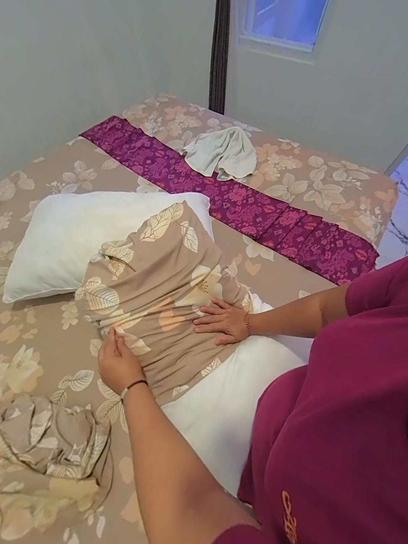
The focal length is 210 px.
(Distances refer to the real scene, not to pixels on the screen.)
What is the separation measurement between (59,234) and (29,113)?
157.3 centimetres

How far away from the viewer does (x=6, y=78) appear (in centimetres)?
138.2

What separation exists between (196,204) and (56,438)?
77.3 cm

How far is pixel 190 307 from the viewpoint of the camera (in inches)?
20.02

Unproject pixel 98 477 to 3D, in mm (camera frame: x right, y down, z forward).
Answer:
(-236, 460, 469)

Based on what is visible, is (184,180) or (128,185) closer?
(184,180)

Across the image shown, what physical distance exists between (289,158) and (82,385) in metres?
1.284

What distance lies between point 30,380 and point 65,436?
0.213 m

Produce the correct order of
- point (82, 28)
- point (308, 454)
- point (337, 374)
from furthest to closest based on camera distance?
point (82, 28) > point (337, 374) > point (308, 454)

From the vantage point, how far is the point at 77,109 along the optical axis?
1549mm

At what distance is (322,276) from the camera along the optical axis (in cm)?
74.5

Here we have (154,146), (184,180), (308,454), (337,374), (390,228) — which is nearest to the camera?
(308,454)

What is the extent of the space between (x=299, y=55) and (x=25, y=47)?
1783 mm

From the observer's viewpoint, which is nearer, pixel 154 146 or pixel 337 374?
pixel 337 374

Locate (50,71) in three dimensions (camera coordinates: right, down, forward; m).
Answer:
(-1.039, -1.352, 1.418)

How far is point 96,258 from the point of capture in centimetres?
49.9

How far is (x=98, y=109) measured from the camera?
1.532m

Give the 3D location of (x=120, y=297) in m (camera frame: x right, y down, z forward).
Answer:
(-0.184, 0.055, 0.460)

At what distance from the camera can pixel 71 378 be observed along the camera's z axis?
0.602m

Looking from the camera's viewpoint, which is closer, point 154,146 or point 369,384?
point 369,384

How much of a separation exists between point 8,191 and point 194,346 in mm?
1137

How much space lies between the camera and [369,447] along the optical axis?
16.1 centimetres

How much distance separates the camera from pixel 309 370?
0.269 m
